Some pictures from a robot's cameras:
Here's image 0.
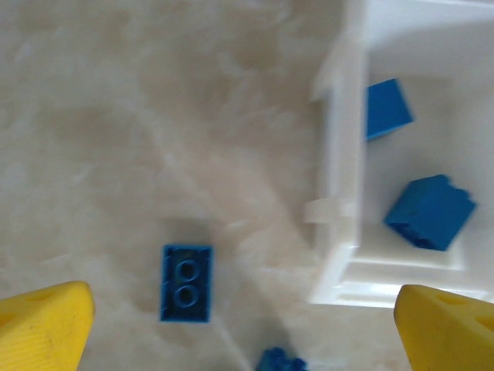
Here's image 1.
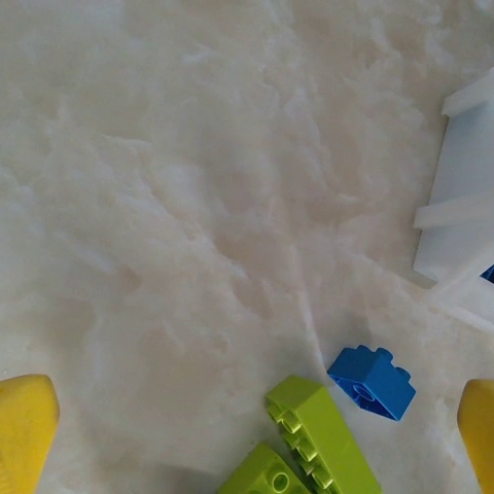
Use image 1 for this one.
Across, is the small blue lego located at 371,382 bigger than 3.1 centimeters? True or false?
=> true
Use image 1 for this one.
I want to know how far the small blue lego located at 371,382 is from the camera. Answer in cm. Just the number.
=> 20.2
